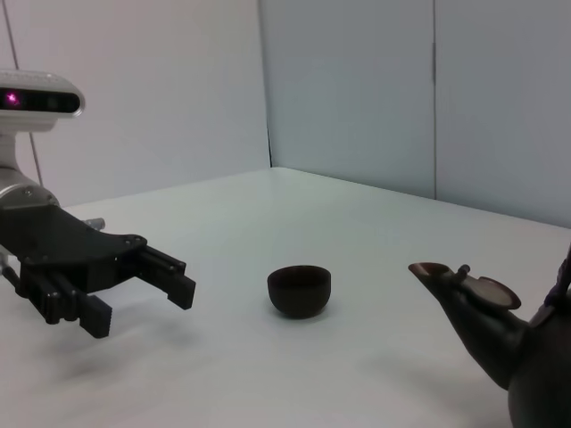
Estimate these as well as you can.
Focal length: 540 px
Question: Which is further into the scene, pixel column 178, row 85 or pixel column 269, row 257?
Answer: Pixel column 178, row 85.

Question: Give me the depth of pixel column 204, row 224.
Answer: 694 millimeters.

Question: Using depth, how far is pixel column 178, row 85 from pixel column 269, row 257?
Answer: 431 millimeters.

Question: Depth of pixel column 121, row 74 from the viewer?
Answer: 817 millimeters.

